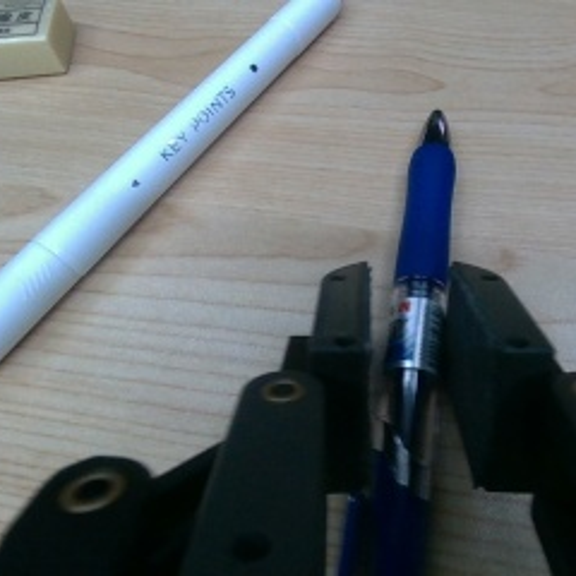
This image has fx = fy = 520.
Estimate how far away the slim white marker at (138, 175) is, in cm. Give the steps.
Real size ~ 1.2 cm
Edges: (120, 158), (158, 195)
Apparent size = sqrt((158 - 120)**2 + (195 - 158)**2) = 53 px
Depth = focal length * real size / apparent size = 520 * 1.2 / 53 = 11.8 cm
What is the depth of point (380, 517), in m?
0.077
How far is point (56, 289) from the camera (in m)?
0.114
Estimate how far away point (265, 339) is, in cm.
11.5
